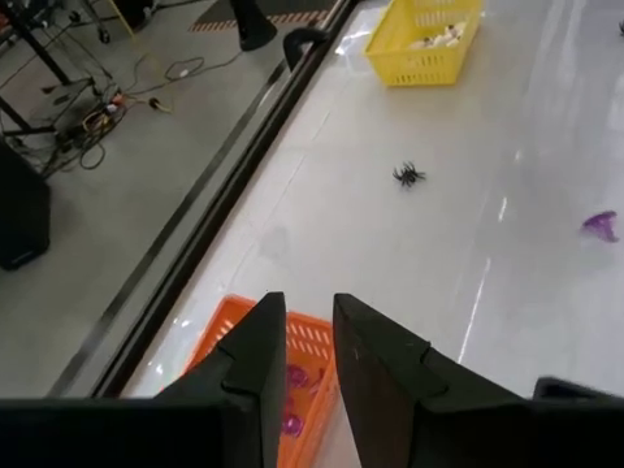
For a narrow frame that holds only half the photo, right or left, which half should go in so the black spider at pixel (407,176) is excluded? left
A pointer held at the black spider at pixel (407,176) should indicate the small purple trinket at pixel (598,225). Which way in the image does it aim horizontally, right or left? right
